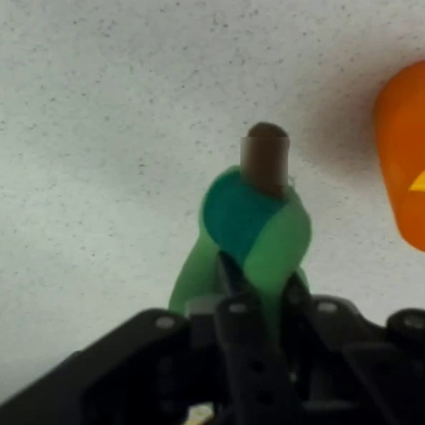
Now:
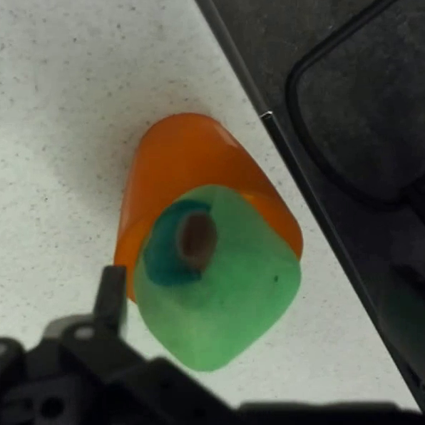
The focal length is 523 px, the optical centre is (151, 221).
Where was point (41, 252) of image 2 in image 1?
hidden
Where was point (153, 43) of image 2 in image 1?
[378, 10]
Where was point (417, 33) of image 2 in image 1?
out of view
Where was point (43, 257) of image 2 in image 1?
hidden
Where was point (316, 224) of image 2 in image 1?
out of view
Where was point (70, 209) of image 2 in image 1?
[317, 180]
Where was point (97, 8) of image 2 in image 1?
out of view
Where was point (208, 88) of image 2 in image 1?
out of view
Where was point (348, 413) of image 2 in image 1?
on the gripper
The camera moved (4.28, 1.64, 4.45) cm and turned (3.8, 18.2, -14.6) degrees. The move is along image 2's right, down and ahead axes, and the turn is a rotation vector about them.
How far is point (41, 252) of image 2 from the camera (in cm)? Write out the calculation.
In image 1: hidden, so can't triangulate
Estimated depth ≈ 30.9 cm
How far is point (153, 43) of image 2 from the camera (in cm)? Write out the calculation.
In image 1: (378, 10)
Lens distortion: small
Corrected for the turn = (378, 10) rotated by (-3.8, -18.2, 14.6) degrees = (234, 103)
Parallax in x = 234 - 153 = 81 px
Pixels from centre = 234 - 151 = 83 px
Depth = (focal length × move right - pixels from centre × move ahead) / parallax = (523 × 4.28 - 83 × 4.45) / 81 = (2238.44 - 369.35) / 81 = 1869.09 / 81 = 23.1 cm
